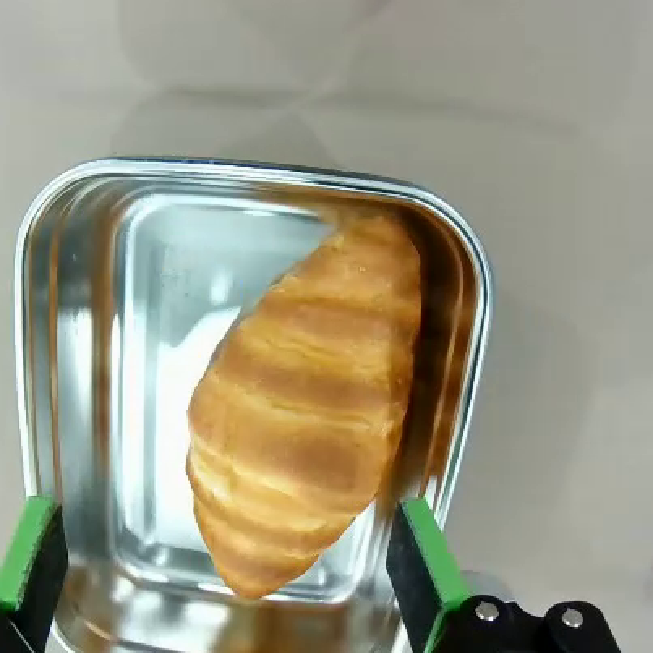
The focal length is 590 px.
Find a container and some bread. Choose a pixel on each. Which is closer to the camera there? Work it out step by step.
Container: pixel (145, 256), depth ~ 19.7 cm
Bread: pixel (298, 402), depth ~ 16.5 cm
Comparison: 16.5 < 19.7
Closer: bread
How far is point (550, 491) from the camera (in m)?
0.211
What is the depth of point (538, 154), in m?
0.175
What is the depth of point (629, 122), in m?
0.165
